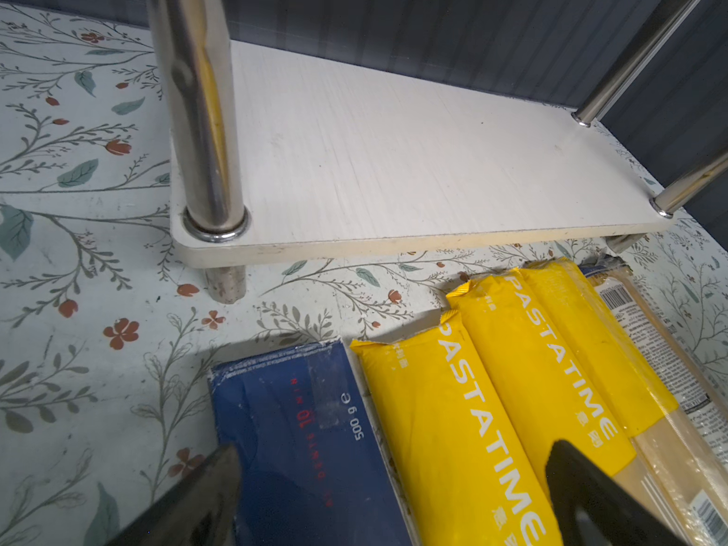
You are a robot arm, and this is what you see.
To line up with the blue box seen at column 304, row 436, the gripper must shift left.
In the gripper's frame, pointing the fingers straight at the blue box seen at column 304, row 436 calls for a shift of 41 millimetres left and 41 millimetres down.
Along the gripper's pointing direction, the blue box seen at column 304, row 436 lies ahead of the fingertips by 41 millimetres.
